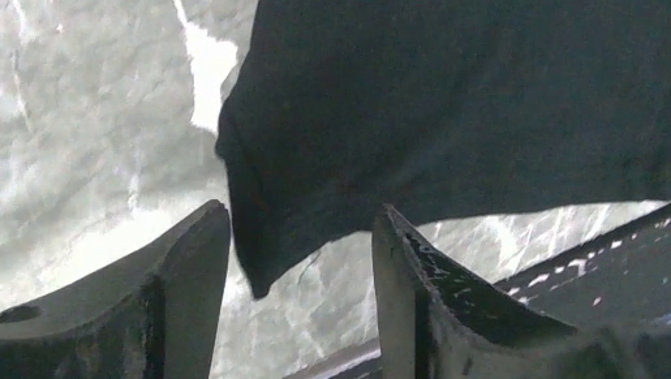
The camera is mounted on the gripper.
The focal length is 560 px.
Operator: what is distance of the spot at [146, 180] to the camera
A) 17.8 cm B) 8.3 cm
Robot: A
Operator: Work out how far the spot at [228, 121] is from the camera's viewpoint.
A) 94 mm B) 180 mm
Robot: B
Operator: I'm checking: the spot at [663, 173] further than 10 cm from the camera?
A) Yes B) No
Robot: A
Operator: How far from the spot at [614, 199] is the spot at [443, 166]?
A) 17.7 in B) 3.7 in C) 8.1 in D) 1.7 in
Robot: B
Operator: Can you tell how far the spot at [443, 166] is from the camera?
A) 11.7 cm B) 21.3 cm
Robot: B
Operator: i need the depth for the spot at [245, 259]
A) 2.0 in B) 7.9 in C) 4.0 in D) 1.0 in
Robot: B
